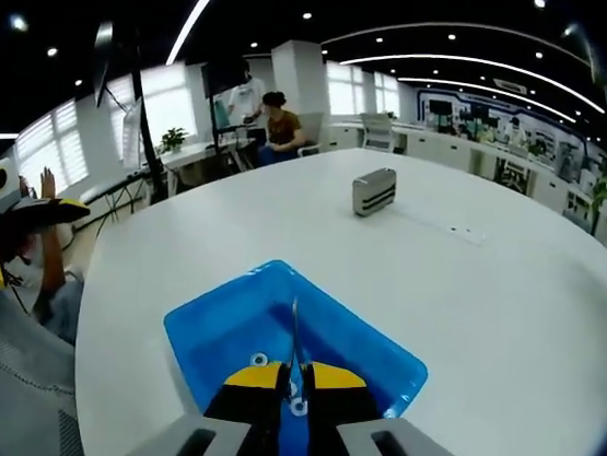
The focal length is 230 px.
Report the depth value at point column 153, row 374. 14.9 centimeters
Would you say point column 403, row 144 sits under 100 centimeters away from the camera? no
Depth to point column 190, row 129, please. 354.2 centimeters
